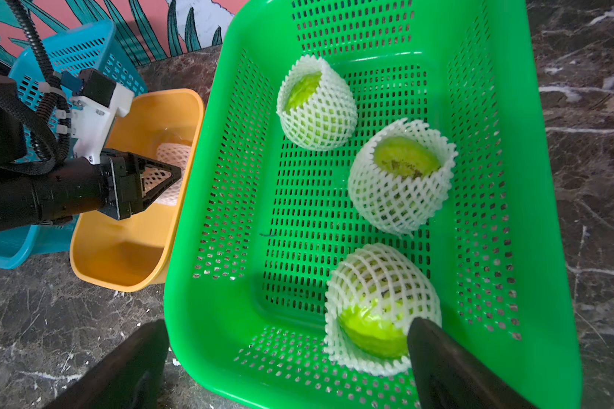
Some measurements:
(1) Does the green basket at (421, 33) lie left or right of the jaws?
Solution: right
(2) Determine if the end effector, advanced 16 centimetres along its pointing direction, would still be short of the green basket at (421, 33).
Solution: Yep
